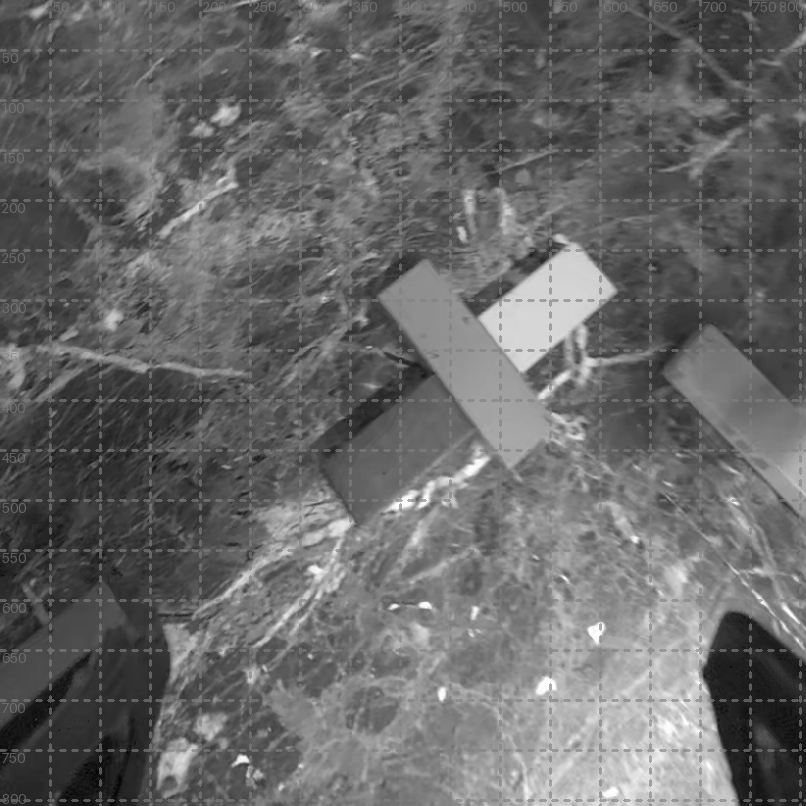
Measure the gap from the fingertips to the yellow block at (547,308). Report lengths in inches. From the fingertips, the distance to the yellow block at (547,308) comes to 6.8 in.
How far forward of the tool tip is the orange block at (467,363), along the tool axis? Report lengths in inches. The approach depth from the fingertips to the orange block at (467,363) is about 5.6 in.
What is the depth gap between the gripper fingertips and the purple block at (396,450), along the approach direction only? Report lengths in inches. The gripper's remaining advance to be level with the purple block at (396,450) is 4.6 in.
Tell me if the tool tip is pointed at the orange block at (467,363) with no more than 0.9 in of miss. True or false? False.
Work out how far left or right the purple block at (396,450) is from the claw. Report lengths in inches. Seen from the wrist camera, the purple block at (396,450) is offset from the fingertips by 0.5 in left.
